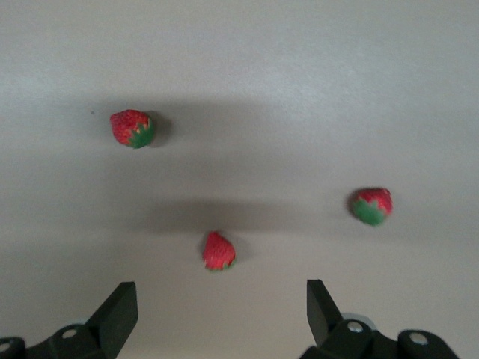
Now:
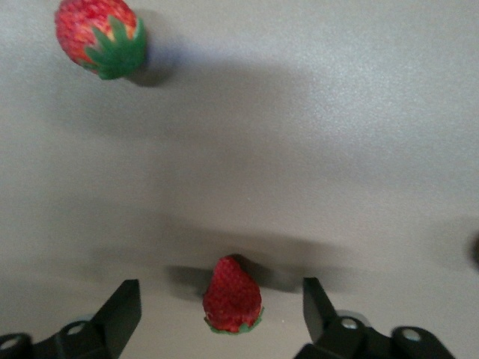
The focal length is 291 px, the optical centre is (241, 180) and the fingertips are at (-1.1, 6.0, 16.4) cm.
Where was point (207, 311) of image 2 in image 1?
[206, 260]
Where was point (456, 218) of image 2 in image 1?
[338, 187]
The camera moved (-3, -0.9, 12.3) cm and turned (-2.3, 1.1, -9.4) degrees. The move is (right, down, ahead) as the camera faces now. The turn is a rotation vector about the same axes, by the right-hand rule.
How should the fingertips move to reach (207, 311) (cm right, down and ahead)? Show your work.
Same point in image 1: (206, 260)
Lens distortion: small
With the camera's turn undone = (206, 260) rotated by (2.3, -1.1, 9.4) degrees = (189, 241)
Disparity in y = 241 - 311 = -70 px
Pixels from centre = 241 - 180 = 61 px
Depth = (focal length · move down - pixels from centre · move ahead) / disparity = (291 · (-0.9) - 61 · 12.3) / (-70) = (-261.9 - 750.3) / (-70) = -1012.2 / (-70) = 14.5 cm
Right of the camera = (x - centre x) · depth / focal length = (207 - 241) · 14.5 / 291 = -1.7 cm
Down from the camera = (y - centre y) · depth / focal length = (311 - 180) · 14.5 / 291 = 6.5 cm
Offset = (right, down, depth) - fingertips = (-1.7, 6.5, 14.5) - (-1.1, 6.0, 16.4) = (-0.6, 0.5, -1.9) cm
Would the fingertips close on that exact spot? yes
